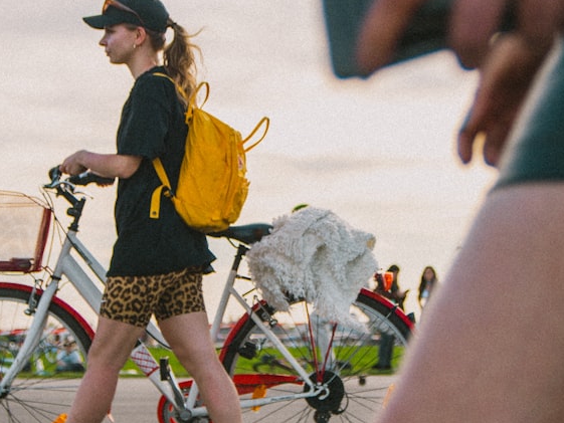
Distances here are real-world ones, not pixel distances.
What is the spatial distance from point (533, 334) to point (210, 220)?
12.8ft

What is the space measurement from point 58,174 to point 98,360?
0.97 metres

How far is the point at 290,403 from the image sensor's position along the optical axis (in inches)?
207

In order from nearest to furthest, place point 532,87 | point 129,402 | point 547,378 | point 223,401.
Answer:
point 547,378, point 532,87, point 223,401, point 129,402

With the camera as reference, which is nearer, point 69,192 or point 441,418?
point 441,418

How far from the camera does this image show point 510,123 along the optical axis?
113 centimetres

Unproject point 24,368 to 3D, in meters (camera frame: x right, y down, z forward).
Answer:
(-1.19, 0.72, 5.29)

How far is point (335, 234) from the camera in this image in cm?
515

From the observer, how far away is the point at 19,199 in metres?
5.30

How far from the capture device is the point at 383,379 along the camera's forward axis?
205 inches

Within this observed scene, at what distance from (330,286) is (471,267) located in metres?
4.23

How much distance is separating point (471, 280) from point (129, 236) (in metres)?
3.85

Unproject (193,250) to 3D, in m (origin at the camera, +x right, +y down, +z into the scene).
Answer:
(-0.37, 0.16, 4.76)

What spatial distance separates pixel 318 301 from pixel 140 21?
1.45 metres

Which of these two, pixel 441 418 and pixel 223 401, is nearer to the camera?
pixel 441 418

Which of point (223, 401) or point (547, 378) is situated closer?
point (547, 378)

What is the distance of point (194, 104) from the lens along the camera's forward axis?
4873 mm

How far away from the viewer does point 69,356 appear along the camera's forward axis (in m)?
5.46

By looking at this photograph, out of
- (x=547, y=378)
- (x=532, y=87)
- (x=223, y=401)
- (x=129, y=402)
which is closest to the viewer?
(x=547, y=378)

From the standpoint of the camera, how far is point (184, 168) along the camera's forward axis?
476cm

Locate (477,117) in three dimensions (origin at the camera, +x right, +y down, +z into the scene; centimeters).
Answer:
(19, -9, 112)

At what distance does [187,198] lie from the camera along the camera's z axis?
4.71 meters

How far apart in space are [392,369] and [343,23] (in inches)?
158
